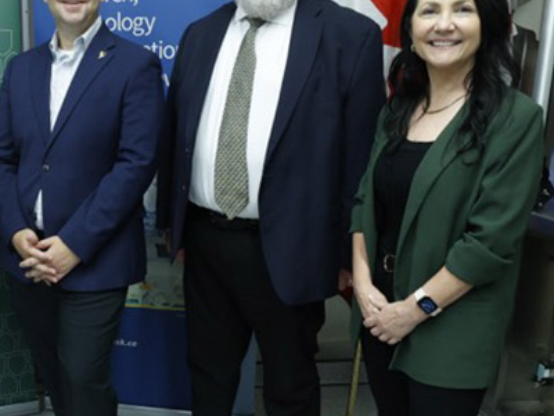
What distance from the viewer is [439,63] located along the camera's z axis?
1.54 m

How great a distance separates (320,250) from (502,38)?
64 cm

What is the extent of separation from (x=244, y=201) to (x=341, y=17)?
54 cm

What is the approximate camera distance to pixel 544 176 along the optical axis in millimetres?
1986

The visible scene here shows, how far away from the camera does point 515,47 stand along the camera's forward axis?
9.78 ft

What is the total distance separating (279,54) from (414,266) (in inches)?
27.5

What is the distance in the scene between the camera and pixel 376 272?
5.51 feet

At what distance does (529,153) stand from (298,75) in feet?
1.97

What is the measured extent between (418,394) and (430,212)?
395 millimetres

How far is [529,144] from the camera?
1471 millimetres

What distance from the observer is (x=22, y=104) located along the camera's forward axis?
177cm

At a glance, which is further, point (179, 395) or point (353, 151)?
point (179, 395)

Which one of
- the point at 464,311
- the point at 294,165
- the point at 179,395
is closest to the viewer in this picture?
the point at 464,311

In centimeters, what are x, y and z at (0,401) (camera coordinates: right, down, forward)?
(-112, 79, 253)

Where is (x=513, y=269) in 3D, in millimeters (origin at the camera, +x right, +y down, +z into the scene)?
(469, 134, 1541)

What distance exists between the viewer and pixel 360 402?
308 centimetres

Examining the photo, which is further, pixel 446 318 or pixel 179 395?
pixel 179 395

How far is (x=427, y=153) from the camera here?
1537mm

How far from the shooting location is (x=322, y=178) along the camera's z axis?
6.01 feet

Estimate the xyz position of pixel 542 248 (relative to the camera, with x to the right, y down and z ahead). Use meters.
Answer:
(1.02, 0.18, 3.01)

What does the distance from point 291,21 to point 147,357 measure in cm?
146

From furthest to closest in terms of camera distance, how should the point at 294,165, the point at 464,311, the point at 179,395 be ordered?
the point at 179,395
the point at 294,165
the point at 464,311

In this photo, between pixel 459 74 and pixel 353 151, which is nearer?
pixel 459 74
